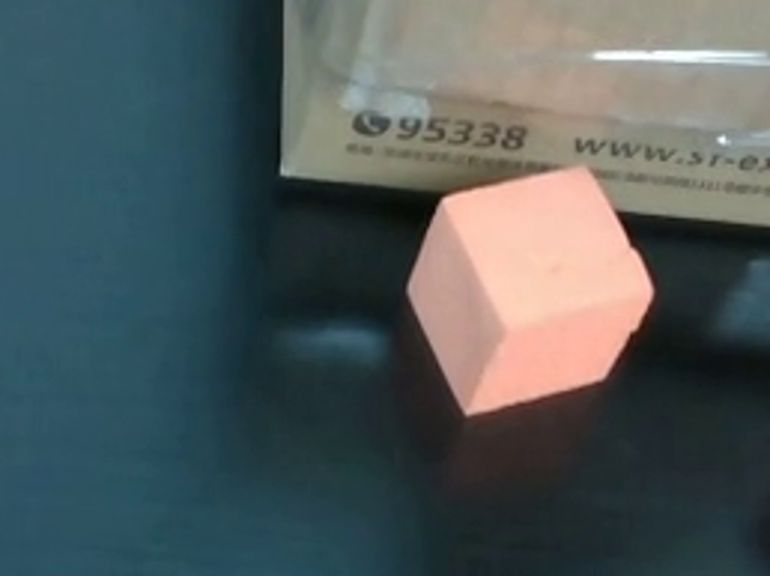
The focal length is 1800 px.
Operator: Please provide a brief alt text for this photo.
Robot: A pinkish-orange block rests on a dark surface beside tan packaging with printed text.
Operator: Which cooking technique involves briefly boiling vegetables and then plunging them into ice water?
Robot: Blanching
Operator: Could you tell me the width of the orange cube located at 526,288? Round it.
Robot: approx. 5 centimeters
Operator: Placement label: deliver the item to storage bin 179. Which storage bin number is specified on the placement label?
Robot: The placement label specifies storage bin 179.
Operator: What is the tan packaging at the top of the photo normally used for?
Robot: Holding or shipping goods
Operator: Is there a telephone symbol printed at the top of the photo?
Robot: Yes, there is.
